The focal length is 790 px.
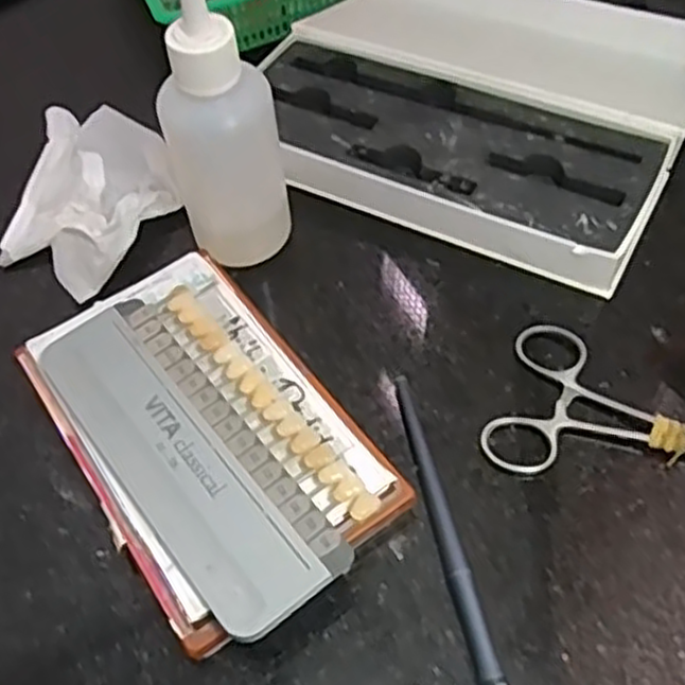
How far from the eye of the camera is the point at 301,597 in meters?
0.26

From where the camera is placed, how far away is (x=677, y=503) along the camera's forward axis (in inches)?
11.75

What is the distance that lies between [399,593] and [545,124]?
23.6cm

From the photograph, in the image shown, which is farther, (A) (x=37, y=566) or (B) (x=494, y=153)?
(B) (x=494, y=153)

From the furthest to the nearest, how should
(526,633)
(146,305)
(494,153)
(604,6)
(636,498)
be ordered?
1. (604,6)
2. (494,153)
3. (146,305)
4. (636,498)
5. (526,633)

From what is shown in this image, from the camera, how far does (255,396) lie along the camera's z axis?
0.30 m

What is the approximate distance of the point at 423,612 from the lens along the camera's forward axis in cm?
27.9

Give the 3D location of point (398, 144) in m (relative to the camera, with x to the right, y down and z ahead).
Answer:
(0.027, -0.096, 0.383)

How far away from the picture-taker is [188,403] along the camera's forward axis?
30.4cm

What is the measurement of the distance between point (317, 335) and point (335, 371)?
21 mm

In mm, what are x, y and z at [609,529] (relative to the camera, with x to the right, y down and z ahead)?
(98, 69, 294)

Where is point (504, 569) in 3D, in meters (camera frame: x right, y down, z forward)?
(0.058, 0.082, 0.285)

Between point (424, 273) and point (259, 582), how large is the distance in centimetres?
16.8

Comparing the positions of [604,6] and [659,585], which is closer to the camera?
[659,585]

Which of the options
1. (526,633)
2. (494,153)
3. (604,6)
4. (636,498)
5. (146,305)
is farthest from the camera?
(604,6)

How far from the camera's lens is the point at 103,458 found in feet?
0.97

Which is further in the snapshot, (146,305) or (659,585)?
(146,305)

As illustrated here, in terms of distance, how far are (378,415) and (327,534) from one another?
0.222ft

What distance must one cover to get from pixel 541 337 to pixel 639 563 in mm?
100

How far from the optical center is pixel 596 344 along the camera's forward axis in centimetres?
33.8

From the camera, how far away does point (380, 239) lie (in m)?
0.38

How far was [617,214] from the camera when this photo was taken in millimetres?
351

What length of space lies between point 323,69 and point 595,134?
0.14 m
